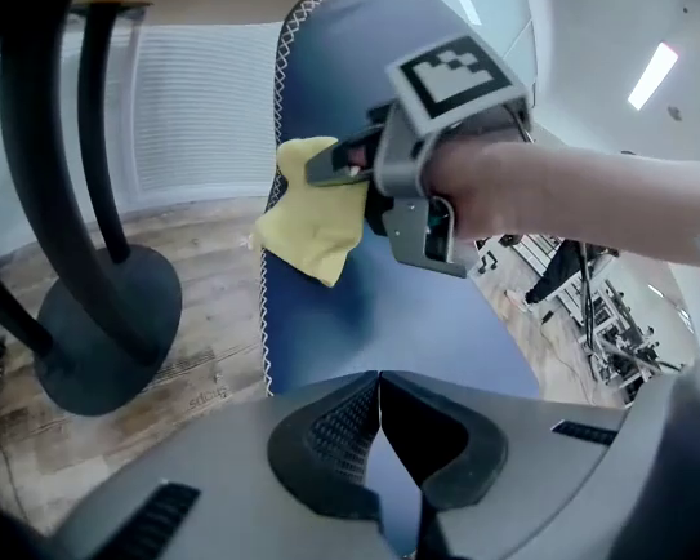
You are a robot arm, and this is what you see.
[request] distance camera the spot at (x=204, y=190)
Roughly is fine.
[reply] 78 centimetres
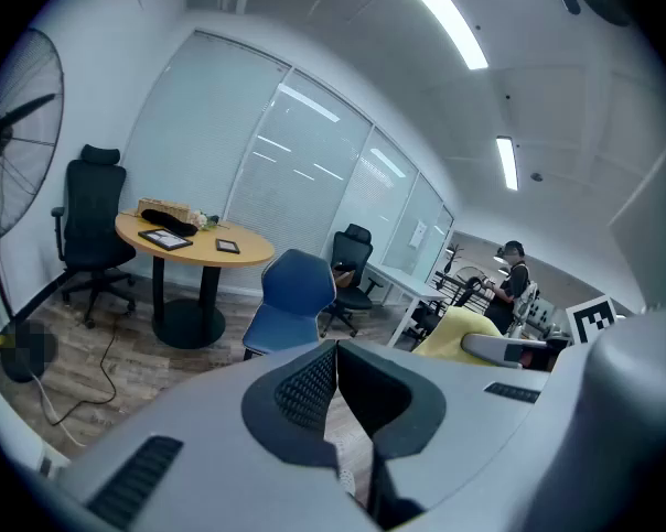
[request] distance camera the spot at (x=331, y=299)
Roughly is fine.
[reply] 101 centimetres
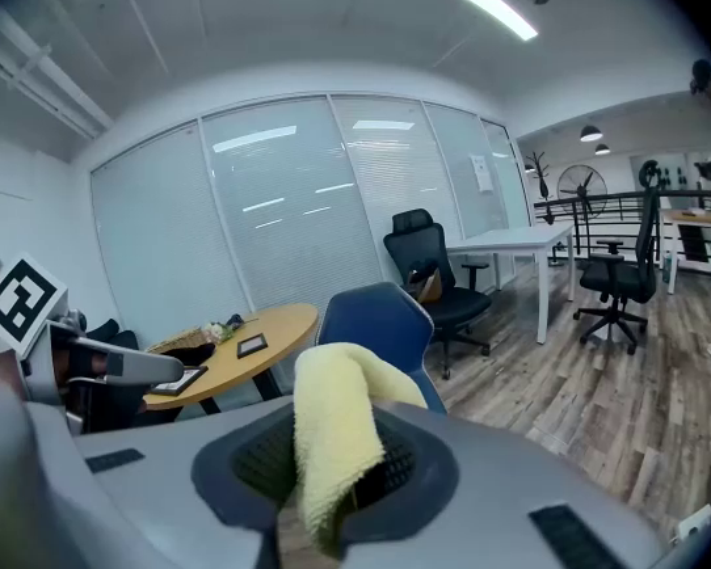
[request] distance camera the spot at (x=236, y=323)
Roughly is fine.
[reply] 91 centimetres
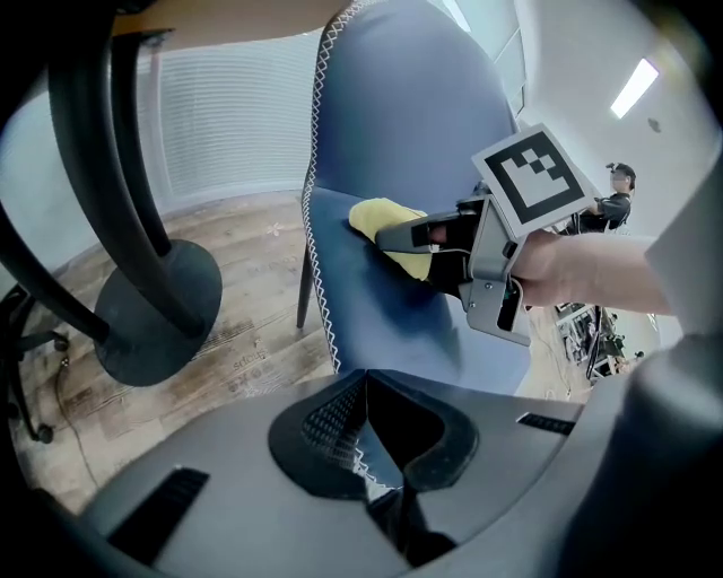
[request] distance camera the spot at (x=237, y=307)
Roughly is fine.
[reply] 48 centimetres
